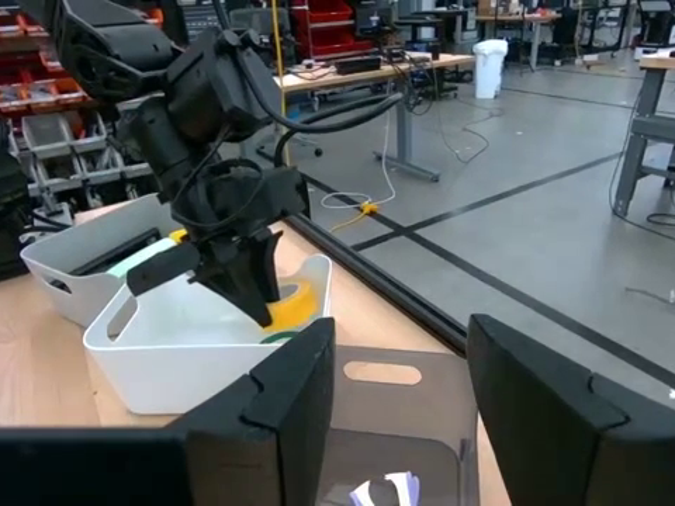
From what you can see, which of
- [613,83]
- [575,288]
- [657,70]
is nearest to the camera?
[575,288]

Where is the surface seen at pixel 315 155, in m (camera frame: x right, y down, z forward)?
(-0.178, -0.813, 3.817)

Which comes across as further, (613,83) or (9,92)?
(613,83)

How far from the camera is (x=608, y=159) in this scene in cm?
323.7

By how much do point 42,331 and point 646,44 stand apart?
818.3 cm

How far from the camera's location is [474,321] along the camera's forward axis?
0.334 feet

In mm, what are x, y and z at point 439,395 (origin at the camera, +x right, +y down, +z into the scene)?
(74, 103, 326)

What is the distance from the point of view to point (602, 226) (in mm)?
2370

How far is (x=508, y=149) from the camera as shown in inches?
142.02

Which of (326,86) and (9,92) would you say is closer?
(9,92)

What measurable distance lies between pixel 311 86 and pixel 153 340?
219.5 centimetres

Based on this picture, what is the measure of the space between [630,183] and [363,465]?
2.63 m

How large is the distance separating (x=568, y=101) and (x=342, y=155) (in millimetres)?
2805

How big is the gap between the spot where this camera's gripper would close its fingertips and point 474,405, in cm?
23.4

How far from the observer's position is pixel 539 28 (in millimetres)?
6059

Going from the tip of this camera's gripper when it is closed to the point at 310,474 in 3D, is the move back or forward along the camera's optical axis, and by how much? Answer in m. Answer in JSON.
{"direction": "back", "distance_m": 0.031}

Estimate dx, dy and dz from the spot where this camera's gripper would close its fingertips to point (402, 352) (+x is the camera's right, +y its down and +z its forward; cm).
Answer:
(3.2, 5.2, 21.6)

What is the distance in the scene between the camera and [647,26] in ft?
20.69

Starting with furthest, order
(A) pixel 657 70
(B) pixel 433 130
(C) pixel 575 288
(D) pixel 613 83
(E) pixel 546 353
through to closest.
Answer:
(D) pixel 613 83
(B) pixel 433 130
(A) pixel 657 70
(C) pixel 575 288
(E) pixel 546 353

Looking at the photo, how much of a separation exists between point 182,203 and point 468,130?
414.5 cm

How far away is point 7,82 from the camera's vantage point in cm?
202.1

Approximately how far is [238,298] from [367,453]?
6.54 inches

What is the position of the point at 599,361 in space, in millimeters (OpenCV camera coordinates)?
(907, 377, 1526)

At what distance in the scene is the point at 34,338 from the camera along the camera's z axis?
50.8 centimetres

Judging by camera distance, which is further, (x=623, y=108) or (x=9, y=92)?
(x=623, y=108)

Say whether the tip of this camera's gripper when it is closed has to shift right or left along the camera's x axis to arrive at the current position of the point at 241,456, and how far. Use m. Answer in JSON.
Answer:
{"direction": "left", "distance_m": 0.025}

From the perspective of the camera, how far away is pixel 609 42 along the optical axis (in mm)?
6465
